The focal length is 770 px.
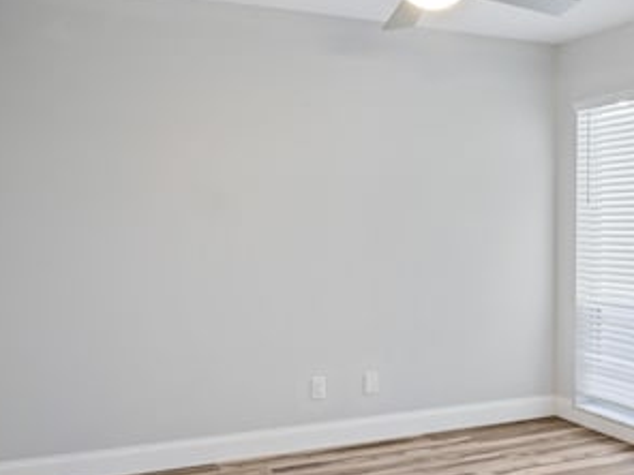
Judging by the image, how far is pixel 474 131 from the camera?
494 centimetres

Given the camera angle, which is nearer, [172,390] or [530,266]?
[172,390]

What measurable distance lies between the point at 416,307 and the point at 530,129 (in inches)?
57.0

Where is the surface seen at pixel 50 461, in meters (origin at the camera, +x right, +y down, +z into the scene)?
(-1.32, 1.13, 4.13)

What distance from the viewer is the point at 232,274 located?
442cm

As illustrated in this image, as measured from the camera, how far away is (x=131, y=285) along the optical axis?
14.0ft

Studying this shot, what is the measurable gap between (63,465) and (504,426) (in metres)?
2.60

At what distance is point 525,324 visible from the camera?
200 inches

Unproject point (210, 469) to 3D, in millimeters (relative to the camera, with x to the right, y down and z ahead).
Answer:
(-549, 1243, 4263)

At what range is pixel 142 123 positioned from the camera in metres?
4.26

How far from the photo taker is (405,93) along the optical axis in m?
4.77

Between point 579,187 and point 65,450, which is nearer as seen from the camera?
point 65,450

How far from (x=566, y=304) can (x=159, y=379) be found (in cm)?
265

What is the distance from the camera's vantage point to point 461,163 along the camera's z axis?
4.92 meters

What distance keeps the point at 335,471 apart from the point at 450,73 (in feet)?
8.28

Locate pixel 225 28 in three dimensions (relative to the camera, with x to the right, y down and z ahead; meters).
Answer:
(-0.48, -1.15, 4.39)

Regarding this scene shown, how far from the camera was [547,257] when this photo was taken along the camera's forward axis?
5.15 m

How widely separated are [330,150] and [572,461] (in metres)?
2.25

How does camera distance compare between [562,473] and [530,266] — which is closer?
[562,473]

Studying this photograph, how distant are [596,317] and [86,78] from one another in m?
3.31

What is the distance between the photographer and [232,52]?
173 inches
